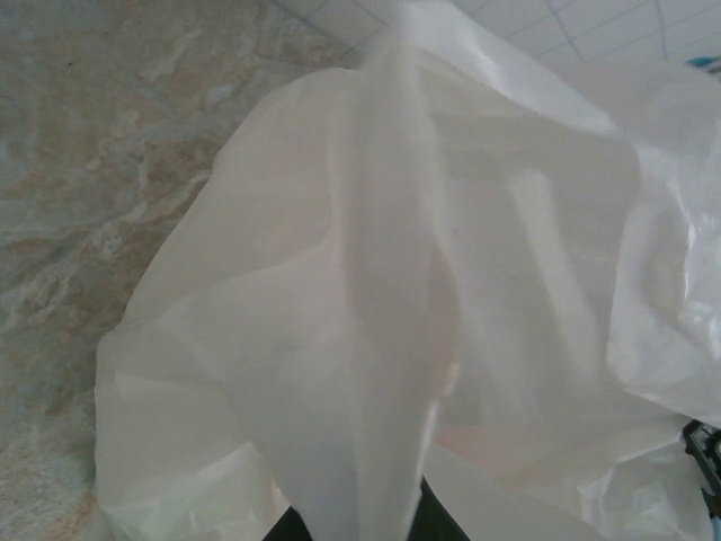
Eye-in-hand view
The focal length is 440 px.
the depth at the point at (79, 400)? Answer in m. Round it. roughly 0.26 m
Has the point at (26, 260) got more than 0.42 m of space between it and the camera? no
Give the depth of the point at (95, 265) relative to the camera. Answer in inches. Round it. roughly 11 in
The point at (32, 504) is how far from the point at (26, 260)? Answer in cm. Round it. roughly 13 cm
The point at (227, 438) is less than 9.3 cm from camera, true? no
